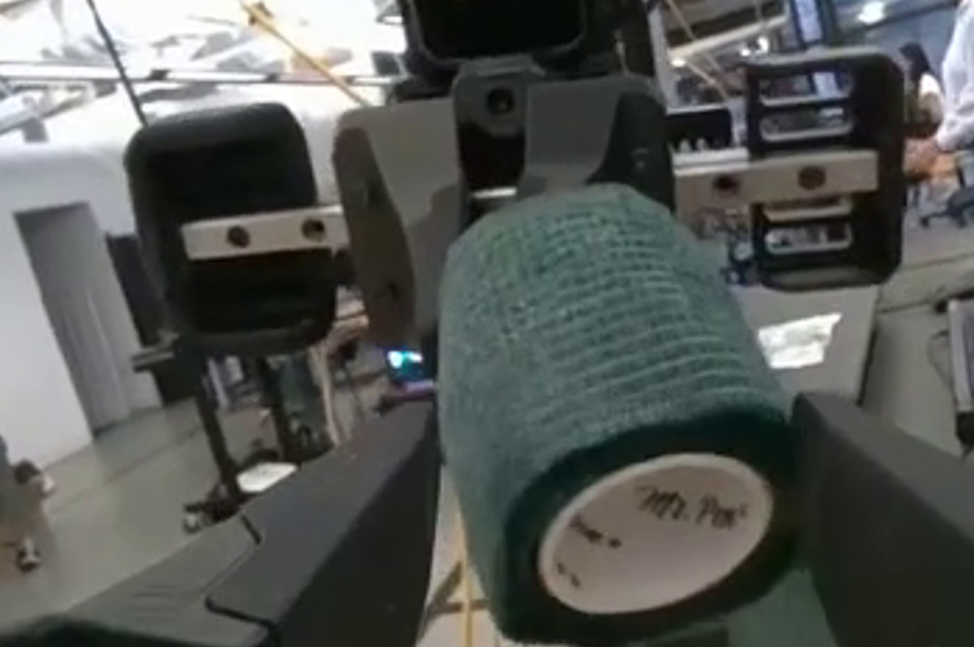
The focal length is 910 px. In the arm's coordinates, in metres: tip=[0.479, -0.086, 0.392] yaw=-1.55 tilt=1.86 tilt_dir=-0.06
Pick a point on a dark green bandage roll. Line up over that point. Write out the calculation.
Dark green bandage roll: at (612, 408)
Spot straight below the gripper: (638, 485)
Error right in the image ≈ 0.000 m
Error up in the image ≈ -0.004 m
Image right, in the arm's axes = (cos(yaw), sin(yaw)) = (cos(-1.55), sin(-1.55)) = (0.021, -1.000)
Image up, in the arm's axes = (-sin(yaw), cos(yaw)) = (1.000, 0.021)
Move = error right × image right + error up × image up = 0.000 × (0.021, -1.000) + (-0.004) × (1.000, 0.021) = (-0.004, 0.000) m
Target = tip + move = (0.479, -0.086) + (-0.004, 0.000) = (0.475, -0.086) m
Distance to move = √((-0.004)² + 0.000²) = 0.004 m
Lined up before the move (within 0.02 m)? 0.004 < 0.02, so yes
